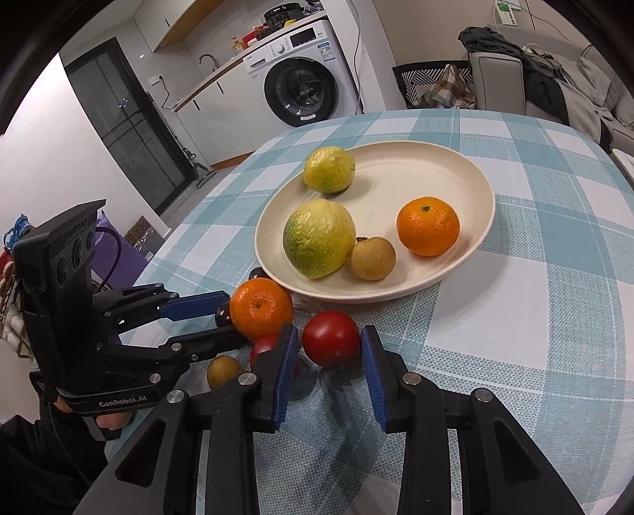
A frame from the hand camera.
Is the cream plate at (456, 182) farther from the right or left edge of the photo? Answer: Left
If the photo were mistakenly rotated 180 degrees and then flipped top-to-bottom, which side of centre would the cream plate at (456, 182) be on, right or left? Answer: Left
